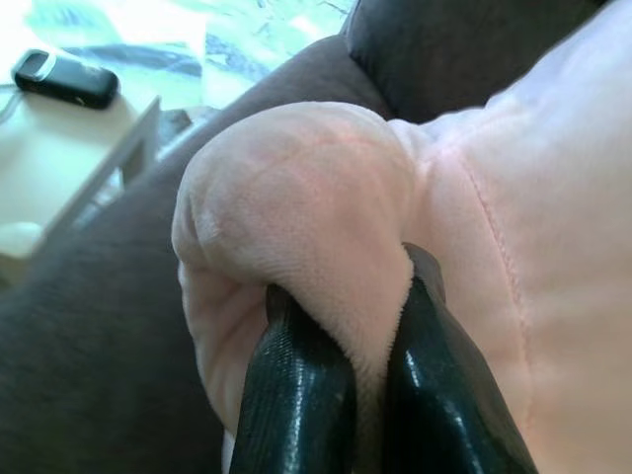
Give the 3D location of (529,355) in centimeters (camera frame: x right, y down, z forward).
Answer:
(4.9, 2.8, 9.3)

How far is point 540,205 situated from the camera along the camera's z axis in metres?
0.100

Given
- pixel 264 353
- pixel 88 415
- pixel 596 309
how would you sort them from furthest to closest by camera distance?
pixel 88 415, pixel 596 309, pixel 264 353

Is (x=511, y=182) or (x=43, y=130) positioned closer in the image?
(x=511, y=182)

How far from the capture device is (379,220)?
67mm

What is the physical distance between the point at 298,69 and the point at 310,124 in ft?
1.526

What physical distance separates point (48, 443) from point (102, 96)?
56.9 centimetres

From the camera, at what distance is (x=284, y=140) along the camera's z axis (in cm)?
6.8

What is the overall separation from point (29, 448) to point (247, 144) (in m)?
0.212

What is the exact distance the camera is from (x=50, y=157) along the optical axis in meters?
0.553

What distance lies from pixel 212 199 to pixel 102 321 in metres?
0.209

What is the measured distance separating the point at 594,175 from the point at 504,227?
0.024 meters

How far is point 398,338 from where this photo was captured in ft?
0.192

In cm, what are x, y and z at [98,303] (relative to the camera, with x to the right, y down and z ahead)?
(-13.3, 4.2, 24.2)

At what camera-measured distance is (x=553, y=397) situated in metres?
0.091

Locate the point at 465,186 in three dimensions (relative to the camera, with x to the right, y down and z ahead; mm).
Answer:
(38, -13, 105)

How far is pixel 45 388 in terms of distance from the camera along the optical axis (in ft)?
0.682

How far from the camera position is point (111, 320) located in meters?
0.238

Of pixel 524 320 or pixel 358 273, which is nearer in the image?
pixel 358 273

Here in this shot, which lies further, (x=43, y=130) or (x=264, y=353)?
(x=43, y=130)

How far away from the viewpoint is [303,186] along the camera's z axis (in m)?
0.063

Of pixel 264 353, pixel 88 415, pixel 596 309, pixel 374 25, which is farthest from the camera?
pixel 374 25
